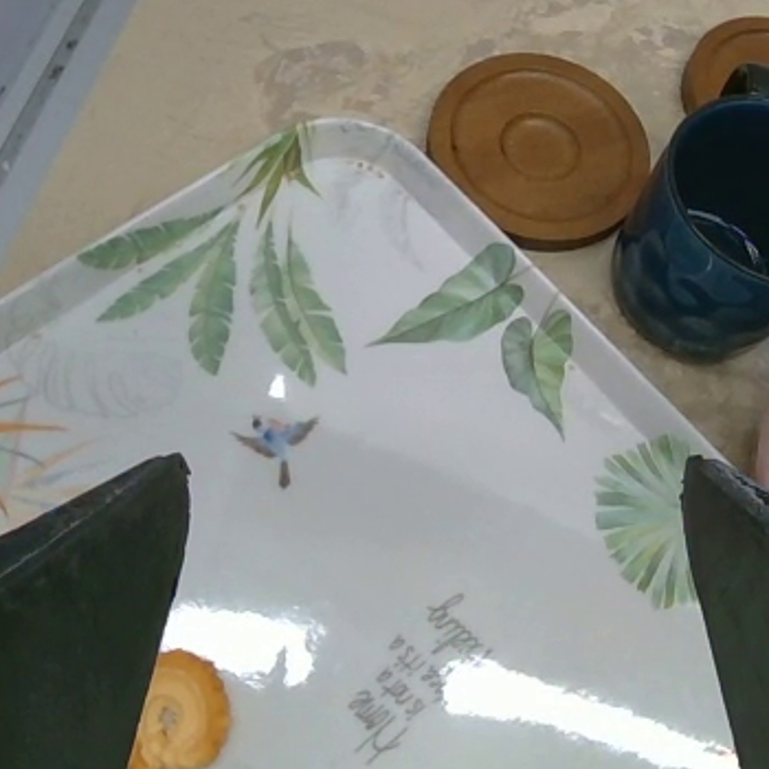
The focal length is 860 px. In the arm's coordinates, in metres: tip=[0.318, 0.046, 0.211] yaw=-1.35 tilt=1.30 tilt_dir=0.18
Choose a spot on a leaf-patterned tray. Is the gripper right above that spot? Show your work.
Leaf-patterned tray: at (438, 600)
Where the gripper would land: (373, 622)
Gap right in the picture: about 0.023 m
Gap up in the picture: about 0.008 m
Picture right, in the arm's axes = (cos(yaw), sin(yaw)) = (cos(-1.35), sin(-1.35)) = (0.219, -0.976)
Picture up, in the arm's axes = (-sin(yaw), cos(yaw)) = (0.976, 0.219)
Move = gap right * picture right + gap up * picture up = 0.023 * (0.219, -0.976) + 0.008 * (0.976, 0.219) = (0.013, -0.021) m
Target = tip + move = (0.318, 0.046) + (0.013, -0.021) = (0.331, 0.025) m
Length of the move = sqrt(0.013^2 + (-0.021)^2) = 0.025 m
Lined up (within 0.02 m)? 0.025 >= 0.02, so no
